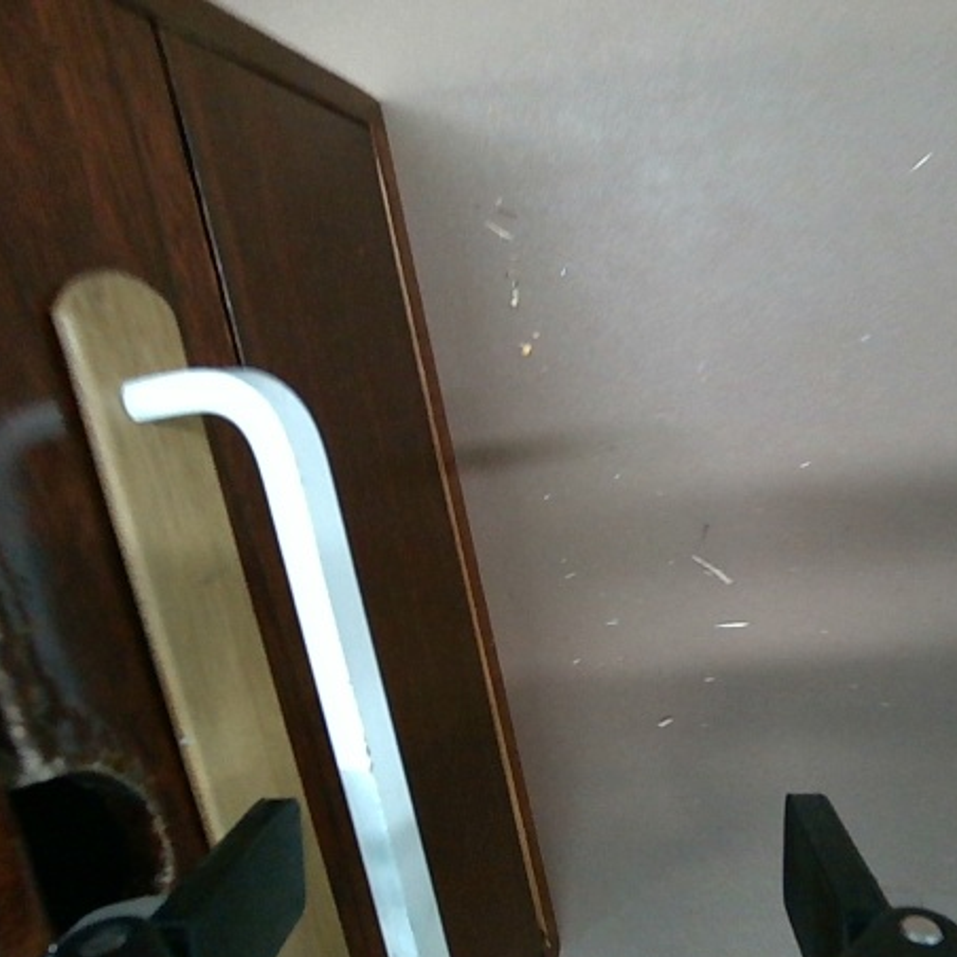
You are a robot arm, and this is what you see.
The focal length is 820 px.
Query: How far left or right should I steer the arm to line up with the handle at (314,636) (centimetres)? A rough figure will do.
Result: Left: 4 centimetres.
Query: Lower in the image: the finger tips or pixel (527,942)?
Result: Pixel (527,942).
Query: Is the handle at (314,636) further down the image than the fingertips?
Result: No.
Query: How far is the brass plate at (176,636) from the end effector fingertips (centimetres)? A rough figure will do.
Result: About 8 centimetres.
